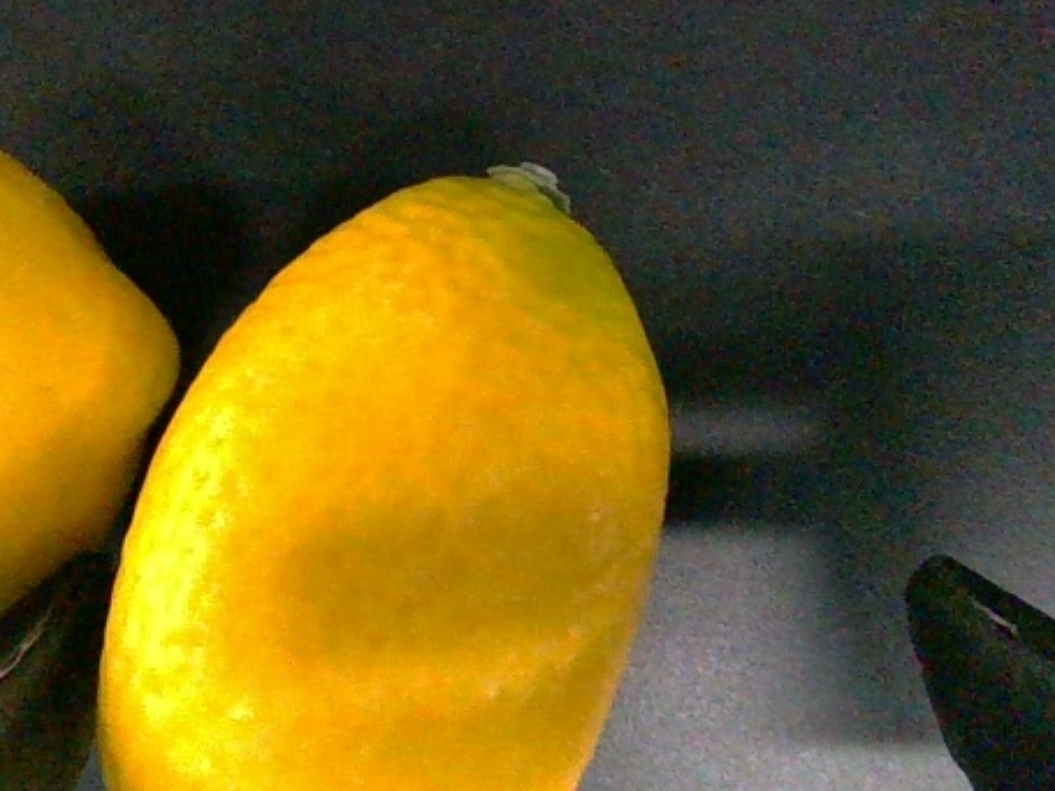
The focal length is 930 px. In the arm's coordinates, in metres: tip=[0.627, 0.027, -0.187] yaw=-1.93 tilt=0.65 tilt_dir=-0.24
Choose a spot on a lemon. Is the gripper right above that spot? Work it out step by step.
Lemon: pixel (383, 557)
Going straight down, the gripper lands at: (501, 589)
Error right in the picture ≈ -0.009 m
Error up in the picture ≈ 0.005 m
Picture right, in the arm's axes = (cos(yaw), sin(yaw)) = (cos(-1.93), sin(-1.93)) = (-0.352, -0.936)
Picture up, in the arm's axes = (-sin(yaw), cos(yaw)) = (0.936, -0.352)
Move = error right · picture right + error up · picture up = -0.009 · (-0.352, -0.936) + 0.005 · (0.936, -0.352) = (0.008, 0.007) m
Target = tip + move = (0.627, 0.027) + (0.008, 0.007) = (0.635, 0.034) m
Distance to move = √(0.008² + 0.007²) = 0.011 m
Lined up (within 0.02 m)? 0.011 < 0.02, so yes
